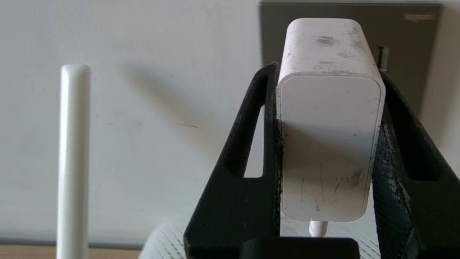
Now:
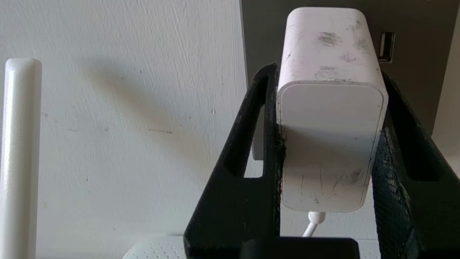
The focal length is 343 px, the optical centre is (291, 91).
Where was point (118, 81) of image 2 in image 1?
[152, 83]
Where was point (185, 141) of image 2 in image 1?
[207, 134]
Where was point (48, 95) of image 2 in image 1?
[91, 94]
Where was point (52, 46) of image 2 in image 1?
[97, 53]
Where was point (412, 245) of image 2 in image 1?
on the gripper
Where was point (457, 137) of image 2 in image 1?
[439, 133]
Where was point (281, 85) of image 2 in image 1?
moved
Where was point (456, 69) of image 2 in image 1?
[437, 77]
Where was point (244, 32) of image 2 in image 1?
[262, 45]
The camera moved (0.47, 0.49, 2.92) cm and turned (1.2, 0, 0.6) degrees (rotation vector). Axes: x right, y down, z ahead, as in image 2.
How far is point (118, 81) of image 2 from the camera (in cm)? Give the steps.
Same point in image 1: (152, 83)
Lens distortion: small
With the camera's turn undone = (152, 83) rotated by (-1.2, 0, -0.6) degrees = (152, 92)
Disparity in x = 152 - 118 = 34 px
Pixels from centre = 152 - 291 = -139 px
Depth = (focal length × move right - pixels from centre × move ahead) / disparity = (343 × 0.47 - (-139) × 2.92) / 34 = (161.21 - (-405.88)) / 34 = 567.09 / 34 = 16.7 cm
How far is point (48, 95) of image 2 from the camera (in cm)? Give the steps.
Same point in image 1: (91, 94)
Lens distortion: small
With the camera's turn undone = (91, 94) rotated by (-1.2, 0, -0.6) degrees = (91, 103)
Disparity in x = 91 - 48 = 43 px
Pixels from centre = 91 - 291 = -200 px
Depth = (focal length × move right - pixels from centre × move ahead) / disparity = (343 × 0.47 - (-200) × 2.92) / 43 = (161.21 - (-584)) / 43 = 745.21 / 43 = 17.3 cm
